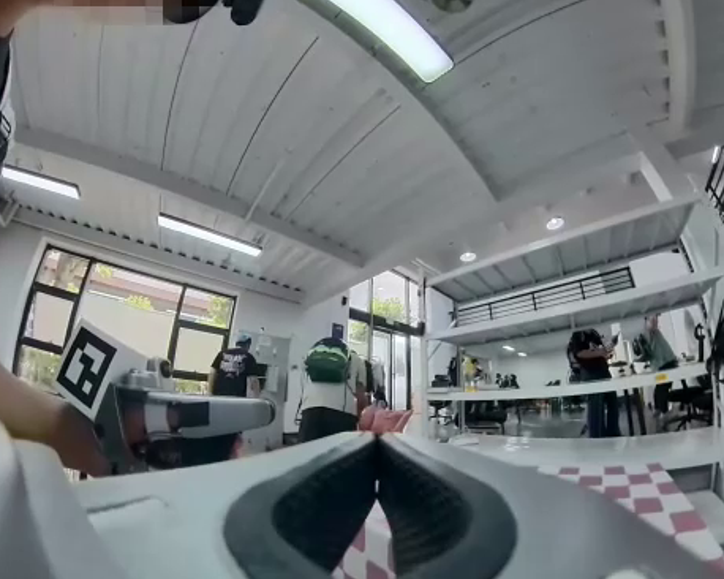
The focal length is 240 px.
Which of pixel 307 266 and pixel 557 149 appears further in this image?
pixel 307 266

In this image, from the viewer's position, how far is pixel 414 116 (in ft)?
4.86

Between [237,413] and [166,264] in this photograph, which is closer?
[237,413]

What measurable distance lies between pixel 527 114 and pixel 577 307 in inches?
62.25

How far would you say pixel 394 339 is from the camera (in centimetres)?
710.6

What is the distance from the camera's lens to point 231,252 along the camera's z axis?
3688 millimetres

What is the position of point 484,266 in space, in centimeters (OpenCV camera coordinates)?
(85.1, -17.4, 154.9)

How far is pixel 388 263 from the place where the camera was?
10.851 feet

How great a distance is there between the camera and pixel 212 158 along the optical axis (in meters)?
2.04

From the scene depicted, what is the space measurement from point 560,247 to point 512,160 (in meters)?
1.13

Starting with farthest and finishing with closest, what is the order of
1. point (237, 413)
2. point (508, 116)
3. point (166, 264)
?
point (166, 264), point (508, 116), point (237, 413)

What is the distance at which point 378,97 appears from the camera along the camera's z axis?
154.9cm

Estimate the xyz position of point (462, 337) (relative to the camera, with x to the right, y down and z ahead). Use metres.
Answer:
(0.749, 0.352, 1.659)

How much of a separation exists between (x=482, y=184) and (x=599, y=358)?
225.8 cm

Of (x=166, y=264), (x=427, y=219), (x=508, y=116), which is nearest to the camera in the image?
(x=508, y=116)

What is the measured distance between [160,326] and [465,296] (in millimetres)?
4787

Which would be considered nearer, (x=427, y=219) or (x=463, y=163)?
(x=463, y=163)

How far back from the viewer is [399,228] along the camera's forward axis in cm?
300.7

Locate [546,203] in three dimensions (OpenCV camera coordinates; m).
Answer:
(1.791, -0.900, 1.940)

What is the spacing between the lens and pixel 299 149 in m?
2.01

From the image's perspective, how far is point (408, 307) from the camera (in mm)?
7534

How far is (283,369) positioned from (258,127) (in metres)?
3.56

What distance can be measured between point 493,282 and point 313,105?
2009 mm
